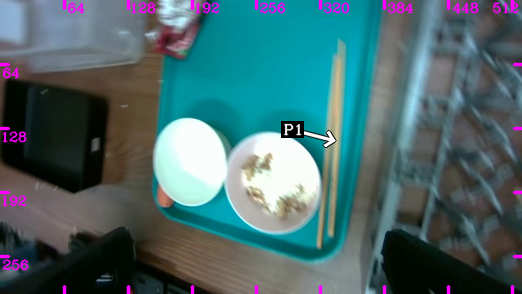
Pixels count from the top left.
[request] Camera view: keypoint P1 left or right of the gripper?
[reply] Right
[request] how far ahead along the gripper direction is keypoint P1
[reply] 22.9 cm
